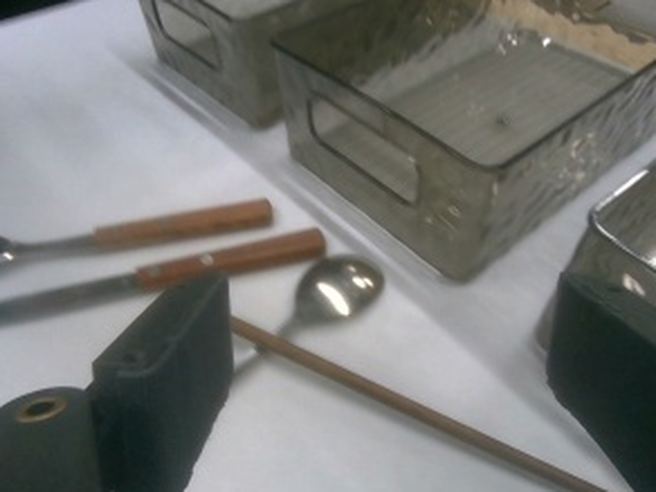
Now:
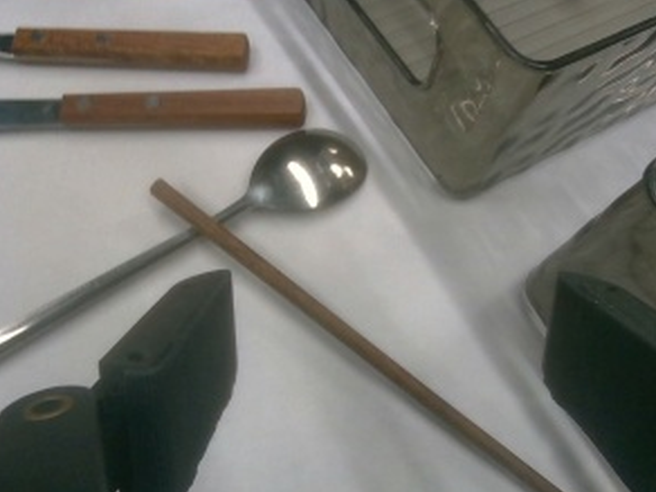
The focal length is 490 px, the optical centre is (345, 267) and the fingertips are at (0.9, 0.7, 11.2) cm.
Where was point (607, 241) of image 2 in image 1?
[586, 263]
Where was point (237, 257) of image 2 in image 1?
[298, 361]
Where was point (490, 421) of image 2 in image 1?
[543, 452]
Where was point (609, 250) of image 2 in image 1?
[593, 266]
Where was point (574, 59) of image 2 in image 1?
[515, 160]
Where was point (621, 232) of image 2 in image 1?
[590, 263]
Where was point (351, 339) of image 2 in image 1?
[406, 405]
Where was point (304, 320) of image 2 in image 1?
[364, 402]
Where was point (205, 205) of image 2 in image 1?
[263, 327]
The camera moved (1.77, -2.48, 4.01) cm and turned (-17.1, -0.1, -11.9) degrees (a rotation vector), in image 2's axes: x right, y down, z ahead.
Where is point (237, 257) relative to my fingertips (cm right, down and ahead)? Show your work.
In image 1: (298, 361)
Lens distortion: small
Without the rotation = (298, 361) rotated by (17.1, 0.1, 11.9) degrees = (296, 203)
Disparity in x = 296 - 237 = 59 px
Pixels from centre = 296 - 345 = -49 px
Depth = (focal length · move right - pixels from centre · move ahead) / disparity = (490 · 1.77 - (-49) · 4.01) / 59 = (867.3 - (-196.49)) / 59 = 1063.79 / 59 = 18.0 cm
Right of the camera = (x - centre x) · depth / focal length = (237 - 345) · 18.0 / 490 = -4.0 cm
Down from the camera = (y - centre y) · depth / focal length = (257 - 267) · 18.0 / 490 = -0.4 cm
From the fingertips = (right, down, depth) - fingertips = (-4.0, -0.4, 18.0) - (0.9, 0.7, 11.2) = (-4.9, -1.1, 6.8) cm
Is that point where the fingertips would close? no
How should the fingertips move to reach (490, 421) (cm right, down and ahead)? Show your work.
In image 1: (543, 452)
Lens distortion: small
Without the rotation = (543, 452) rotated by (17.1, 0.1, 11.9) degrees = (505, 332)
Disparity in y = 332 - 421 = -89 px
Pixels from centre = 332 - 267 = 65 px
Depth = (focal length · move down - pixels from centre · move ahead) / disparity = (490 · (-2.48) - 65 · 4.01) / (-89) = (-1215.2 - 260.65) / (-89) = -1475.85 / (-89) = 16.6 cm
Right of the camera = (x - centre x) · depth / focal length = (490 - 345) · 16.6 / 490 = 4.9 cm
Down from the camera = (y - centre y) · depth / focal length = (421 - 267) · 16.6 / 490 = 5.2 cm
From the fingertips = (right, down, depth) - fingertips = (4.9, 5.2, 16.6) - (0.9, 0.7, 11.2) = (4.0, 4.5, 5.4) cm
Is that point where the fingertips would close? no
